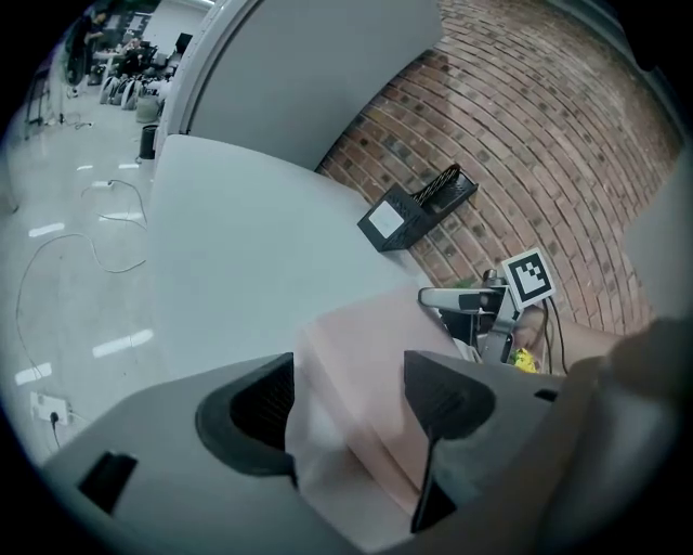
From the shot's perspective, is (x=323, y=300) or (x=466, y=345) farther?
(x=466, y=345)

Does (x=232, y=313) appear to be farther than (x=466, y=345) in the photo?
No

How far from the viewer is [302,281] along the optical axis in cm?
17.5

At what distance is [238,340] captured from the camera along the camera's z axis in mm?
100

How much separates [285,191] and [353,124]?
1.918ft

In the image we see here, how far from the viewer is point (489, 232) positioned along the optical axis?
40.6cm

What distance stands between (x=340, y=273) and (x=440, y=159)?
533 millimetres

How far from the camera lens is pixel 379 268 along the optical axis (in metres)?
0.317

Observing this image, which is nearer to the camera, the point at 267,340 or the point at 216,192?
the point at 267,340

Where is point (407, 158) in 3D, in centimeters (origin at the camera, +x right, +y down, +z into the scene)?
(20.7, -41.0, 48.8)

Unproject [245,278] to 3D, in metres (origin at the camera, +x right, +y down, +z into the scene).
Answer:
(-0.093, 0.003, 0.132)

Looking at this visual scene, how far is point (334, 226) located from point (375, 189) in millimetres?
386

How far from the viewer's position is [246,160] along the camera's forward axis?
23.9cm

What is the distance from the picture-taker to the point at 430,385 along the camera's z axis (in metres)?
0.063

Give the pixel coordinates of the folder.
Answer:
[357,370]

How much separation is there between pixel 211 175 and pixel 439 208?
1.902 ft

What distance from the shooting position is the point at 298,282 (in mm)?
171

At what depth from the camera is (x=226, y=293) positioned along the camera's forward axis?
11.3cm
